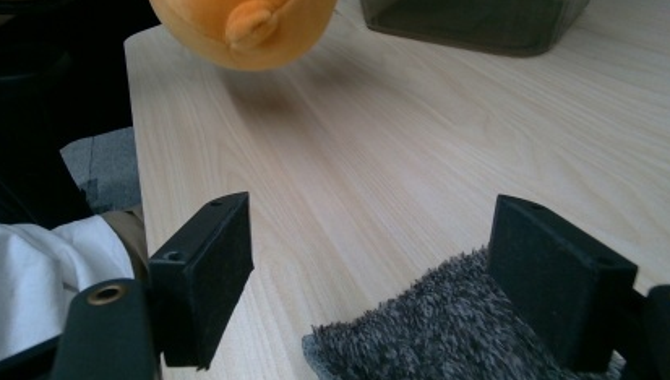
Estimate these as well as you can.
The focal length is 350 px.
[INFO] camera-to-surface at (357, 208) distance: 221 millimeters.
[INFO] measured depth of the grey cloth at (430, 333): 145 millimeters.
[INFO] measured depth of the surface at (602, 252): 66 millimeters.
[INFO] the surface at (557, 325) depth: 71 millimeters.
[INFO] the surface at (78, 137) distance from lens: 1289 millimeters.
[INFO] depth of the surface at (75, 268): 291 millimeters.
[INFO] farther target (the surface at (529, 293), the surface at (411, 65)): The surface at (411, 65).
